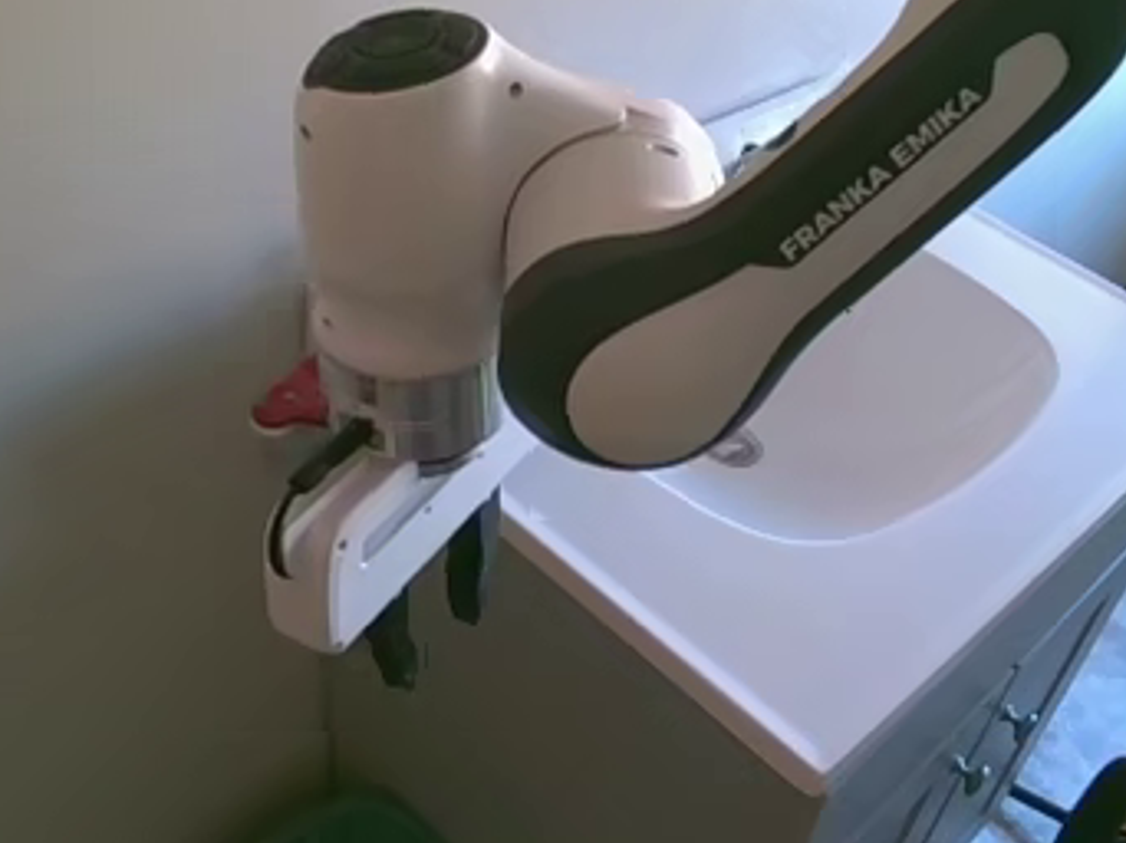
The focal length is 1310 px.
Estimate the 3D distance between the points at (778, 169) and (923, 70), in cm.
5.6
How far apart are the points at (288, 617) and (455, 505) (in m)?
0.104
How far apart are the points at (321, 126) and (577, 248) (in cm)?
11.3
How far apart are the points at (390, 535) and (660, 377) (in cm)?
19.7
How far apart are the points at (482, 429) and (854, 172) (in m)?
0.223
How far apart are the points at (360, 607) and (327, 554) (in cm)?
5.0
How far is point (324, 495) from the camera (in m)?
0.563
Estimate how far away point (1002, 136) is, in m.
0.444
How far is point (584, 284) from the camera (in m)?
0.453
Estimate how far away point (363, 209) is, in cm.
50.1
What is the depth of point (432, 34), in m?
0.503
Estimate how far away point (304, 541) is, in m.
0.558
